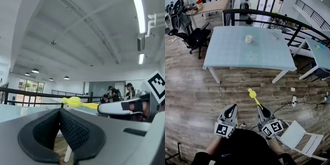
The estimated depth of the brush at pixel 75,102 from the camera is 0.20 metres.
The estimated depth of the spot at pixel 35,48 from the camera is 3.63 metres.
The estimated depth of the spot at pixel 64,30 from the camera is 2.58 metres.
